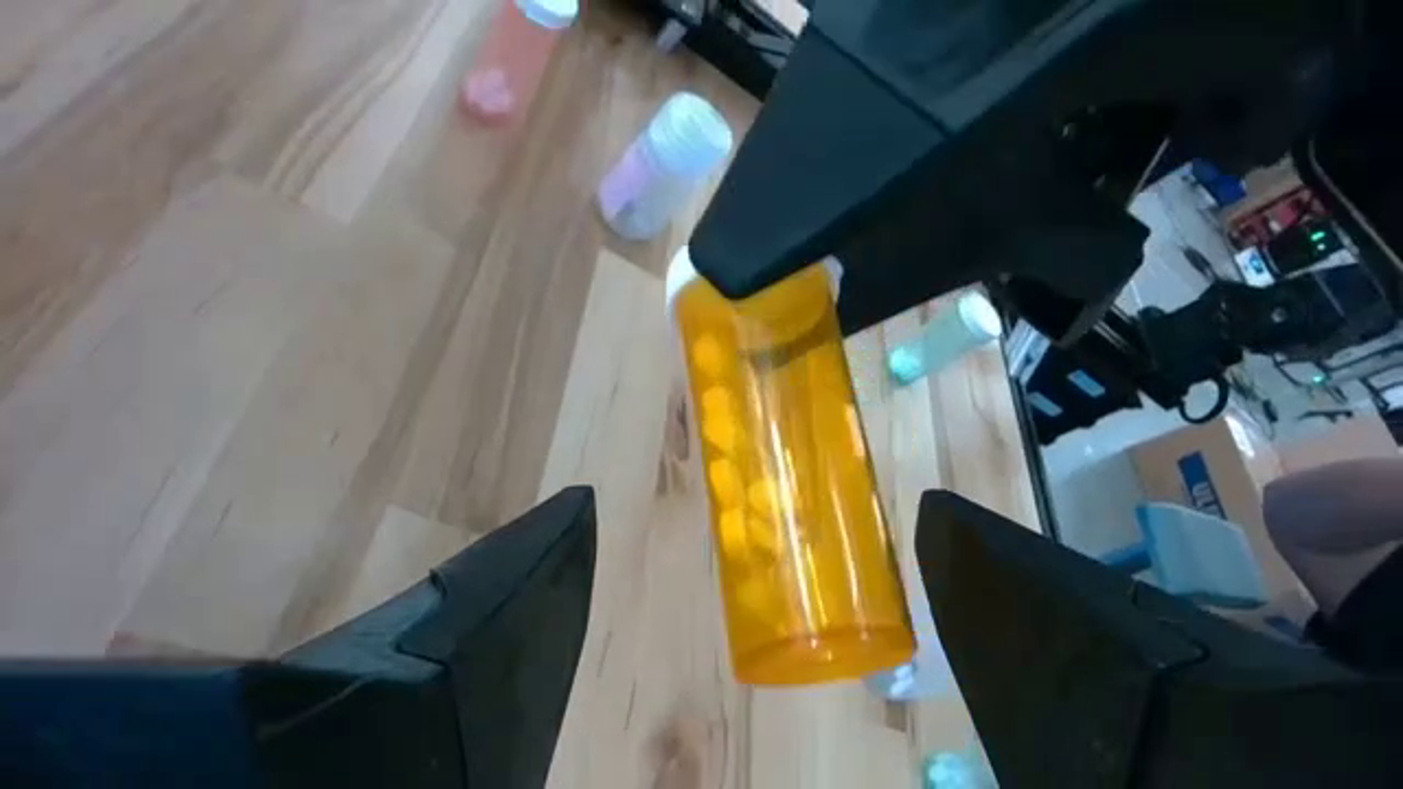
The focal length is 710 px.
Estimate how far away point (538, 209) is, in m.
0.296
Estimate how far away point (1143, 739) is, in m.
0.062
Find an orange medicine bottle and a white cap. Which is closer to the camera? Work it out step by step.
Orange medicine bottle: pixel (805, 551), depth ~ 8.2 cm
White cap: pixel (689, 132), depth ~ 28.4 cm
Compare the depths: 8.2 < 28.4
Closer: orange medicine bottle
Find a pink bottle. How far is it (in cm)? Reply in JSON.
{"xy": [514, 55], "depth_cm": 28.0}
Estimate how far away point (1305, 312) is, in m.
0.572
